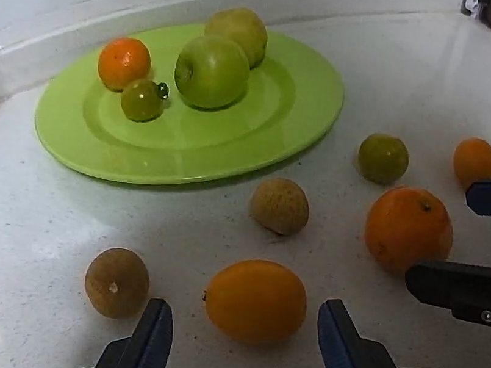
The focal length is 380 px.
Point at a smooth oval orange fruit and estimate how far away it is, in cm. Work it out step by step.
Position in the image: (254, 300)
Opposite edges: (204, 301), (306, 301)
Apparent span = 306 − 204 = 102 px
True span ≈ 3.8 cm
Distance from the camera = focal length × true span / apparent span = 380 × 3.8 / 102 = 14.2 cm
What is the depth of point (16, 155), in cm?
22.7
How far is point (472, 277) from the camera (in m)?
0.106
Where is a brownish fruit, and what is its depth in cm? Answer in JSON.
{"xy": [118, 281], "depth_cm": 13.8}
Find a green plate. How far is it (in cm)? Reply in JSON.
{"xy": [291, 105], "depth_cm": 24.5}
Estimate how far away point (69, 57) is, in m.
0.299
